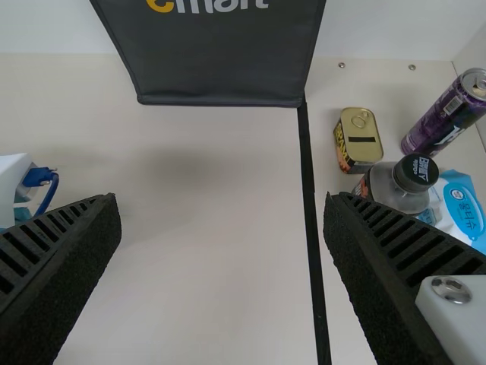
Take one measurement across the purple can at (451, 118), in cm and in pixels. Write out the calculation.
Actual size ≈ 5.6 cm
Edge pixels: (435, 102), (463, 130)
Size in pixels = √((463 - 435)² + (130 - 102)²) = 40 px
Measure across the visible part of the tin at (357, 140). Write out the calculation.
Actual size ≈ 6.7 cm
Edge pixels: (336, 144), (379, 136)
Size in pixels = √((379 - 336)² + (144 - 136)²) = 44 px
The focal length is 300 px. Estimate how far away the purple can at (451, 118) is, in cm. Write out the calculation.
Depth = focal length × actual size / size in pixels = 300 × 5.6 / 40 = 42.0 cm
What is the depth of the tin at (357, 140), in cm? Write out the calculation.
Depth = focal length × actual size / size in pixels = 300 × 6.7 / 44 = 45.7 cm
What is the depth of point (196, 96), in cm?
53.8
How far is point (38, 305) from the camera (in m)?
0.066
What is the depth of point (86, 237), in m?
0.088
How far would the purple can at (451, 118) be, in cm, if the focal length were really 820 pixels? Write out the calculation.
Depth = focal length × actual size / size in pixels = 820 × 5.6 / 40 = 114.8 cm
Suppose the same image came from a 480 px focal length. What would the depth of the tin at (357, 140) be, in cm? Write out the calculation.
Depth = focal length × actual size / size in pixels = 480 × 6.7 / 44 = 73.1 cm
